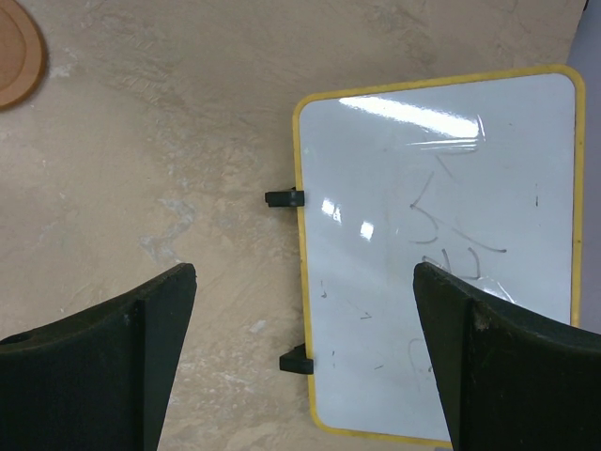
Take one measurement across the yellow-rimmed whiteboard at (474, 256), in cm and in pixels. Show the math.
True span ~ 21.0 cm
Edge pixels: (302, 267), (580, 250)
Span in pixels = sqrt((580 - 302)**2 + (267 - 250)**2) = 279 px
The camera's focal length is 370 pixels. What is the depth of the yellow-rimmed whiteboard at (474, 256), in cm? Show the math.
Distance = focal length * true span / span in pixels = 370 * 21.0 / 279 = 27.8 cm
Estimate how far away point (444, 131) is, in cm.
27.8
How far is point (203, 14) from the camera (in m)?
0.305
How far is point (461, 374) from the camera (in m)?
0.105
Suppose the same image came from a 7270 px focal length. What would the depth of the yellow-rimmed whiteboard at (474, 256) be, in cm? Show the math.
Distance = focal length * true span / span in pixels = 7270 * 21.0 / 279 = 547.2 cm
